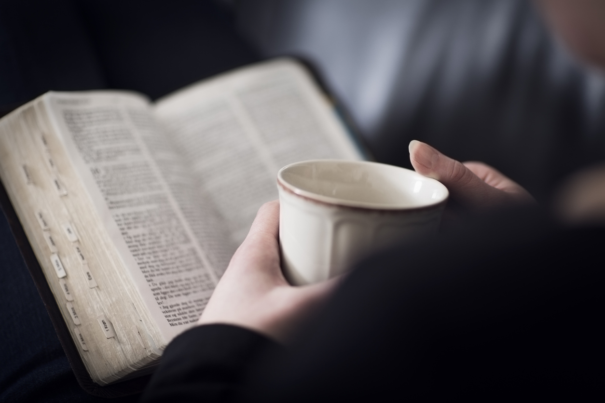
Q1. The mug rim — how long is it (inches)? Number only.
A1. 3.2

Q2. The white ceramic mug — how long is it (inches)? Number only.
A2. 3.5

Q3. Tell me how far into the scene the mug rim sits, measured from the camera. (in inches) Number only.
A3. 11.9

